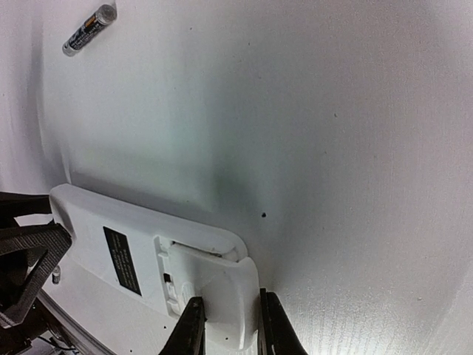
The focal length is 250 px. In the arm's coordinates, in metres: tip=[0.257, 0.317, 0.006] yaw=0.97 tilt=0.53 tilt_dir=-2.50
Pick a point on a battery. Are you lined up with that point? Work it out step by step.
Battery: at (104, 16)
Where the gripper would land: (229, 307)
Error right in the picture ≈ -0.065 m
Error up in the picture ≈ 0.123 m
Picture right, in the arm's axes = (cos(yaw), sin(yaw)) = (cos(0.97), sin(0.97)) = (0.565, 0.825)
Picture up, in the arm's axes = (-sin(yaw), cos(yaw)) = (-0.825, 0.565)
Move = error right × picture right + error up × picture up = -0.065 × (0.565, 0.825) + 0.123 × (-0.825, 0.565) = (-0.138, 0.016) m
Goal = tip + move = (0.257, 0.317) + (-0.138, 0.016) = (0.119, 0.333) m
Distance to move = √((-0.138)² + 0.016²) = 0.139 m
Lined up (within 0.02 m)? 0.139 ≥ 0.02, so no
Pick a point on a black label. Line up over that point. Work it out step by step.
Black label: at (117, 242)
Where the gripper would land: (229, 307)
Error right in the picture ≈ -0.054 m
Error up in the picture ≈ 0.019 m
Picture right, in the arm's axes = (cos(yaw), sin(yaw)) = (cos(0.97), sin(0.97)) = (0.565, 0.825)
Picture up, in the arm's axes = (-sin(yaw), cos(yaw)) = (-0.825, 0.565)
Move = error right × picture right + error up × picture up = -0.054 × (0.565, 0.825) + 0.019 × (-0.825, 0.565) = (-0.046, -0.034) m
Goal = tip + move = (0.257, 0.317) + (-0.046, -0.034) = (0.211, 0.283) m
Distance to move = √((-0.046)² + (-0.034)²) = 0.057 m
Lined up before the move (within 0.02 m)? 0.057 ≥ 0.02, so no
